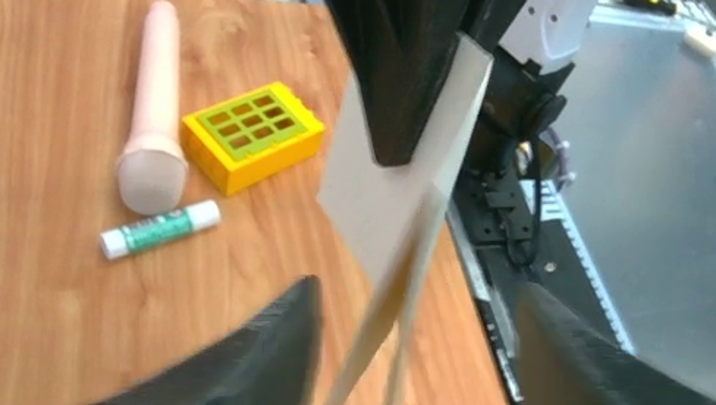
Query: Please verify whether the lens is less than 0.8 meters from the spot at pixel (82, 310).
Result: Yes
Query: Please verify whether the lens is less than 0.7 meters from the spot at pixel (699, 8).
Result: No
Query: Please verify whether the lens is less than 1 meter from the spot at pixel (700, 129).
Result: Yes
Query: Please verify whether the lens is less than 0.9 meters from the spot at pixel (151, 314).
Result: Yes
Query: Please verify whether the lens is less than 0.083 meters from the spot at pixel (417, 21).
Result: No
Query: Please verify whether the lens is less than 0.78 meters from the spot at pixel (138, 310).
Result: Yes
